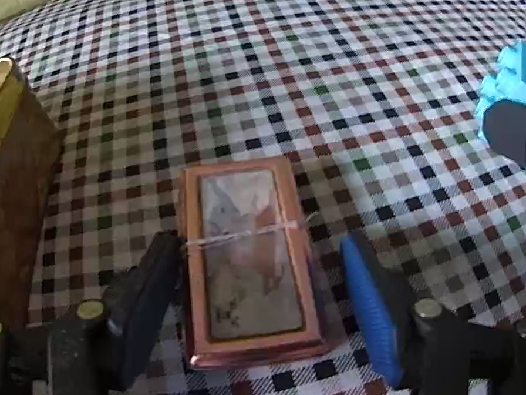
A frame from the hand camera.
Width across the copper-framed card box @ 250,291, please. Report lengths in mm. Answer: Around 39 mm.
